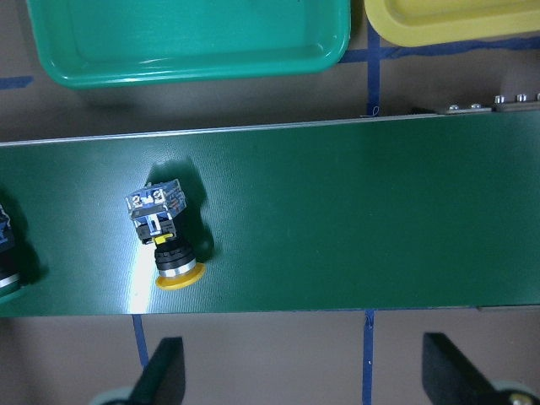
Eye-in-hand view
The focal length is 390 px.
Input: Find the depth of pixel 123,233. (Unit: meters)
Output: around 0.313 meters
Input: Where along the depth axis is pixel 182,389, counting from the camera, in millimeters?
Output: around 143 millimeters
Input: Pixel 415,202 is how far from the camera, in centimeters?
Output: around 28.7 centimeters
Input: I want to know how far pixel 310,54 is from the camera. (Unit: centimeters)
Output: around 31.0 centimeters
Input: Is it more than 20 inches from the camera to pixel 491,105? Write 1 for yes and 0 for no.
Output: 0
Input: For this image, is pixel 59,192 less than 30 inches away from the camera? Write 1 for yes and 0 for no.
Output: 1
